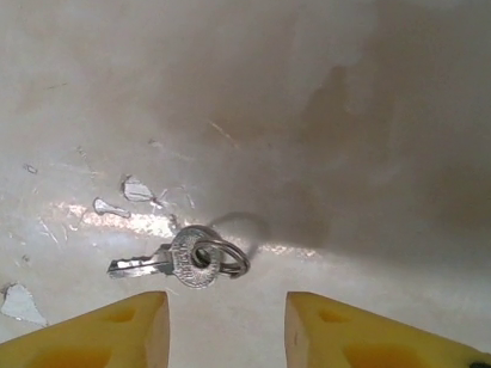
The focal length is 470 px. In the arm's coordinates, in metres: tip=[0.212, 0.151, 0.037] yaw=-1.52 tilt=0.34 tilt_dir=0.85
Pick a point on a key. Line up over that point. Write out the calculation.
Key: pixel (172, 258)
Spot straight below the gripper: (255, 251)
Gap right in the picture ≈ -0.022 m
Gap up in the picture ≈ -0.005 m
Picture right, in the arm's axes = (cos(yaw), sin(yaw)) = (cos(-1.52), sin(-1.52)) = (0.051, -0.999)
Picture up, in the arm's axes = (-sin(yaw), cos(yaw)) = (0.999, 0.051)
Move = gap right × picture right + gap up × picture up = -0.022 × (0.051, -0.999) + (-0.005) × (0.999, 0.051) = (-0.006, 0.022) m
Target = tip + move = (0.212, 0.151) + (-0.006, 0.022) = (0.206, 0.173) m
Distance to move = √((-0.006)² + 0.022²) = 0.023 m
Already lined up (within 0.02 m)? 0.023 ≥ 0.02, so no
